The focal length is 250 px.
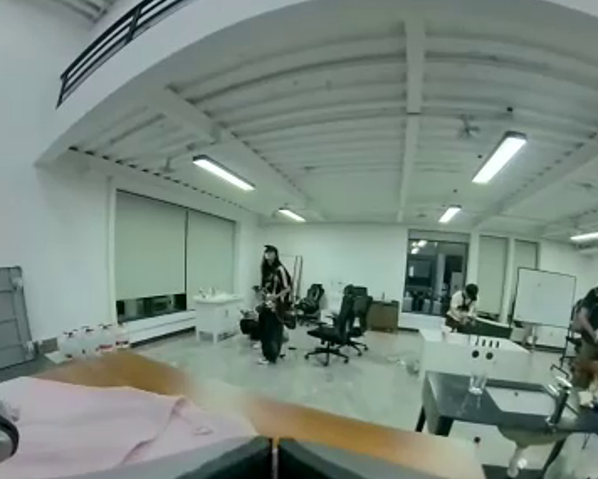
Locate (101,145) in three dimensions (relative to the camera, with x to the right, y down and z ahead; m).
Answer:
(-2.470, -1.381, 2.815)

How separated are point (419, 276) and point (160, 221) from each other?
216.70 inches

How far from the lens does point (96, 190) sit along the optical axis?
314.1 cm

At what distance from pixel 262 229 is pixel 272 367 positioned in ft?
12.89

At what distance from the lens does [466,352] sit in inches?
109.50

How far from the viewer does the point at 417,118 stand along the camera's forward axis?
2133mm

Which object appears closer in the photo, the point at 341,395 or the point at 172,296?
the point at 341,395

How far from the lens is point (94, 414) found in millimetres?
303

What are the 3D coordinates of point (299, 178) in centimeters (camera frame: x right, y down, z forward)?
(1.9, -102.6, 442.4)

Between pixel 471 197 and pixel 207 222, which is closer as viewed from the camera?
pixel 471 197

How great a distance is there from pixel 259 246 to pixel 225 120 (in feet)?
13.65

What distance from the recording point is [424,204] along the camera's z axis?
508.0cm

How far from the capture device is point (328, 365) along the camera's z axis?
11.052 feet

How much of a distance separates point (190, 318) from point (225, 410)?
16.231 ft

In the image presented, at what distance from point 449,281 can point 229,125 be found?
5282 mm

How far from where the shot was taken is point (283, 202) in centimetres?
586.4

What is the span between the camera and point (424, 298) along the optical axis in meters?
5.41

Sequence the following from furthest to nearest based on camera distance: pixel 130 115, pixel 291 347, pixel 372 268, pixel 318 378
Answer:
pixel 372 268 > pixel 291 347 > pixel 318 378 > pixel 130 115

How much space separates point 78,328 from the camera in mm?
2561

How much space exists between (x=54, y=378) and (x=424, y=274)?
6152 mm

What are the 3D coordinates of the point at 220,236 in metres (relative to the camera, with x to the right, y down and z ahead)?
(-1.912, -0.131, 6.182)

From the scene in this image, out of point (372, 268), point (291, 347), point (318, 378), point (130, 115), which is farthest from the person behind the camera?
point (372, 268)

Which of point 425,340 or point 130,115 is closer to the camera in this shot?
point 130,115
